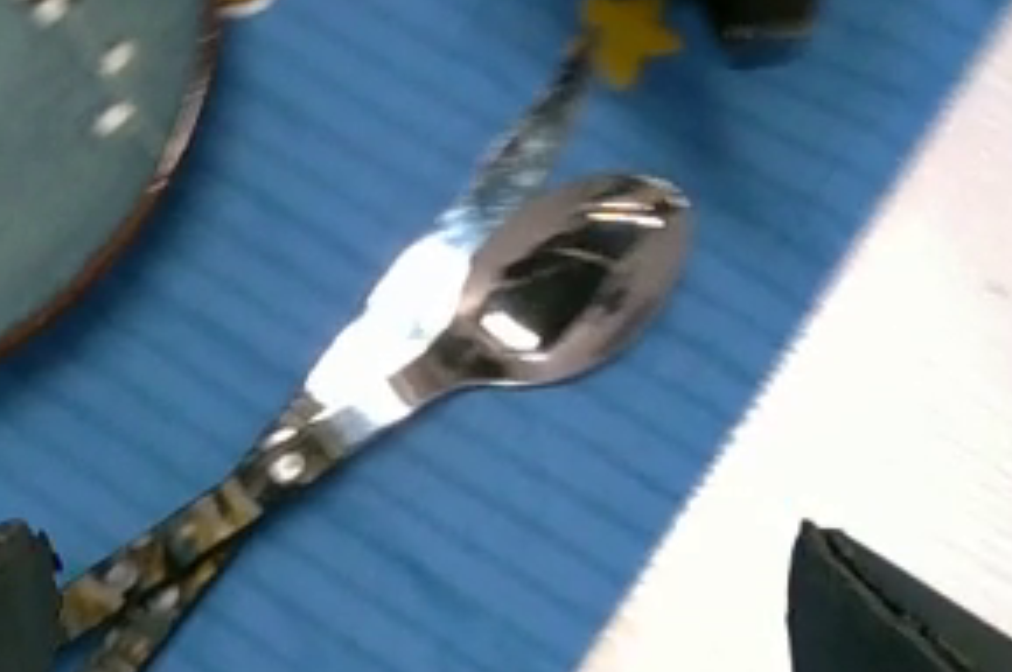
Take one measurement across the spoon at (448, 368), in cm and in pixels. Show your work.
Actual span ≈ 17.1 cm
Edge pixels: (105, 630), (679, 193)
Span in the image = √((679 − 105)² + (630 − 193)²) = 721 px
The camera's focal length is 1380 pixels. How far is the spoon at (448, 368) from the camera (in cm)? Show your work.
Depth = focal length × actual span ÷ span in the image = 1380 × 17.1 ÷ 721 = 32.7 cm
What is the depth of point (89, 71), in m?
0.346
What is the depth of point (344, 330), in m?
0.340
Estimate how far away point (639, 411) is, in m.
0.331
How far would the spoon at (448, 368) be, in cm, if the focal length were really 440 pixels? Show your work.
Depth = focal length × actual span ÷ span in the image = 440 × 17.1 ÷ 721 = 10.4 cm
